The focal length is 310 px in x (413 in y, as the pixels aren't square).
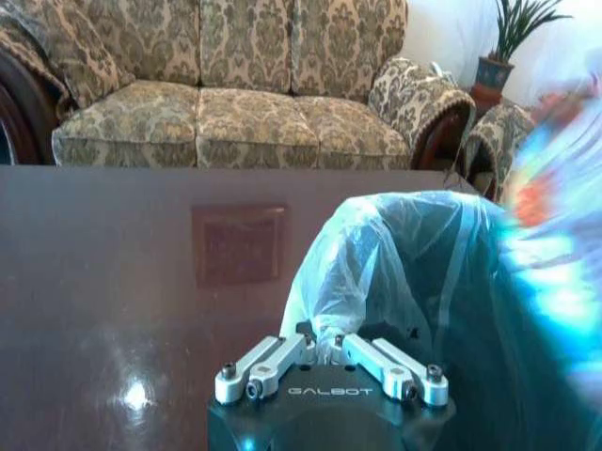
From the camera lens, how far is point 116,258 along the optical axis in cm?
64.4

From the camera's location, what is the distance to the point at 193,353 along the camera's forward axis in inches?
20.07

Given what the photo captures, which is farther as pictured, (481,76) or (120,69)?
(481,76)

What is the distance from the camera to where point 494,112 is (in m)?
1.486

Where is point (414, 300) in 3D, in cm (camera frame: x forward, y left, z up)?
(27.4, -9.8, -5.0)

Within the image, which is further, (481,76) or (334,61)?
(481,76)

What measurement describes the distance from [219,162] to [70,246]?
28.63 inches

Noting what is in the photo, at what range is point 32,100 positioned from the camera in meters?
1.122

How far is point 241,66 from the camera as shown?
1.738 metres

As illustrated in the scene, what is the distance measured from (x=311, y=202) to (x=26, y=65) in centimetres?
111.2

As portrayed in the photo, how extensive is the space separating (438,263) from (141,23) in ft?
5.854

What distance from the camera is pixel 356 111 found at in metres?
1.760

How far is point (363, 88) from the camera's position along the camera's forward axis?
6.438 ft

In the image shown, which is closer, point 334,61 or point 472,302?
point 472,302

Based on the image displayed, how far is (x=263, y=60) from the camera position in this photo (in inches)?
69.54

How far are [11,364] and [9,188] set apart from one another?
500 millimetres

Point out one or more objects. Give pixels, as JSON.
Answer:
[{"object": "bag", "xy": [404, 272]}]

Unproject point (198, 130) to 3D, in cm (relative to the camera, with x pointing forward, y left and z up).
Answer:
(131.6, 46.2, 31.3)
